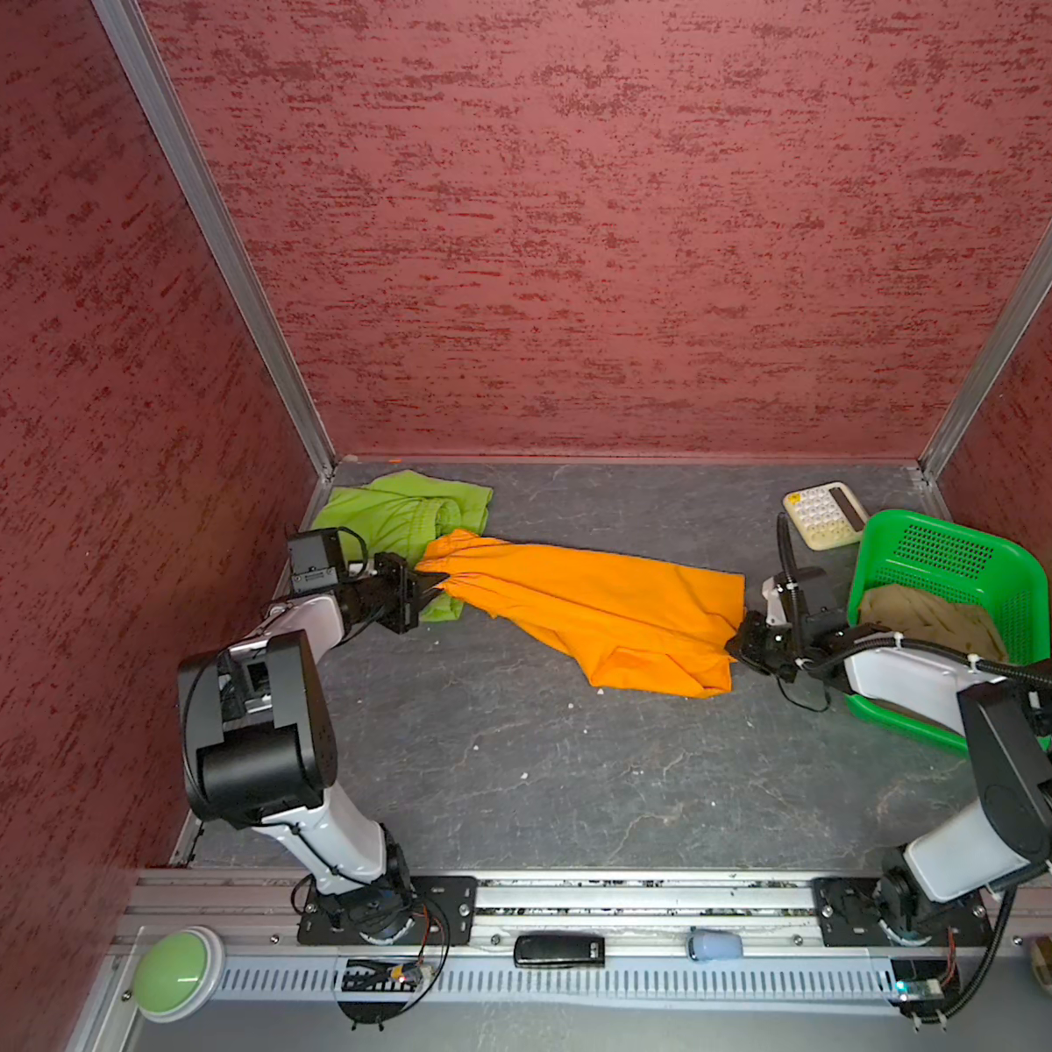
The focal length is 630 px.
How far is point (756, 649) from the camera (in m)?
0.860
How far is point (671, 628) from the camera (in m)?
0.972
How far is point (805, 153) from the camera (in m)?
0.845
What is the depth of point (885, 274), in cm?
99.0
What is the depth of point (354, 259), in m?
0.964
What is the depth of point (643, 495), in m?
1.202
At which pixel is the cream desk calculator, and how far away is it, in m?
(827, 516), 1.139 m
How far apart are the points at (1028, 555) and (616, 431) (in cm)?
72.2
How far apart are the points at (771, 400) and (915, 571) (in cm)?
38.9
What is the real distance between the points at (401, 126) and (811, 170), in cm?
54.6
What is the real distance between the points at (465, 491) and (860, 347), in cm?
74.2
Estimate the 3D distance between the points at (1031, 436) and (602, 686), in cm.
79.0
